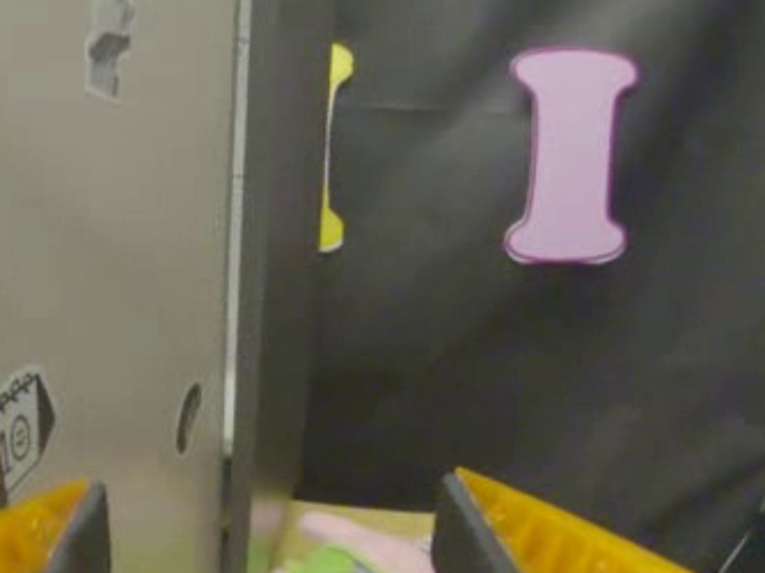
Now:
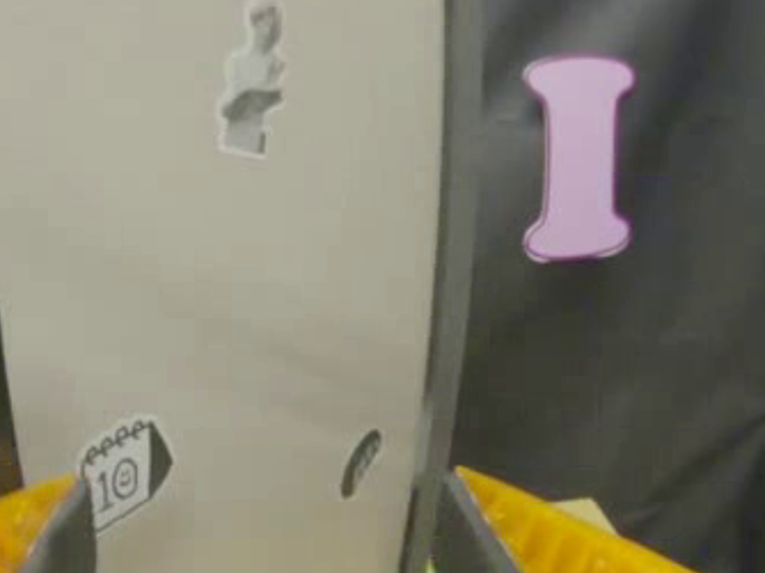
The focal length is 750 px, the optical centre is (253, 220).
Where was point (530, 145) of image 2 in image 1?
[518, 140]
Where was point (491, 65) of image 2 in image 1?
[475, 55]
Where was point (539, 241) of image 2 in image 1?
[521, 241]
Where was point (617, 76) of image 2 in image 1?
[617, 72]
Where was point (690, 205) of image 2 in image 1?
[705, 219]
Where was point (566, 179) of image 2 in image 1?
[555, 178]
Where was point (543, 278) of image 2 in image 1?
[532, 282]
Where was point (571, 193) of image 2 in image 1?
[559, 193]
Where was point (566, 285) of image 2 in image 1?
[560, 293]
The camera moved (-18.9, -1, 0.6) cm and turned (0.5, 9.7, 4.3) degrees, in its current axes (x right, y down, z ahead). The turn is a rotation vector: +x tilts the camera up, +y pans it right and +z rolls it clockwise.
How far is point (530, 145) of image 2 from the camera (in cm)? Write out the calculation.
In image 1: (518, 140)
Lens distortion: too large to triangulate
Depth by eye ≈ 92.3 cm
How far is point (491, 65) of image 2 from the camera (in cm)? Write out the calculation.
In image 1: (475, 55)
Lens distortion: too large to triangulate
Depth by eye ≈ 90.6 cm
